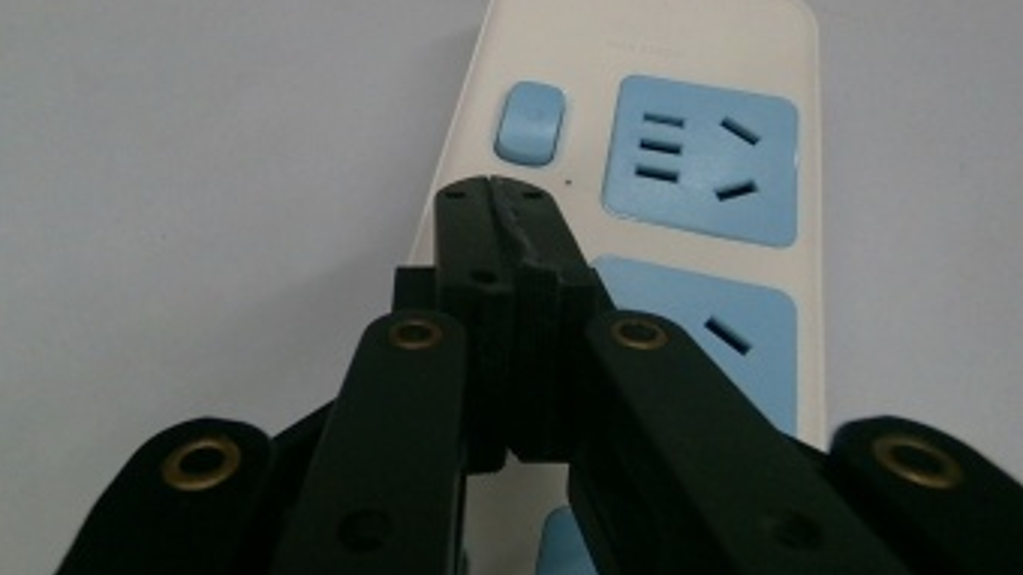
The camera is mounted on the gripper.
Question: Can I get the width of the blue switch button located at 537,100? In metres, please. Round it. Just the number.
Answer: 0.01

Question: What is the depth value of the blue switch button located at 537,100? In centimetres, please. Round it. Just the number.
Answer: 13

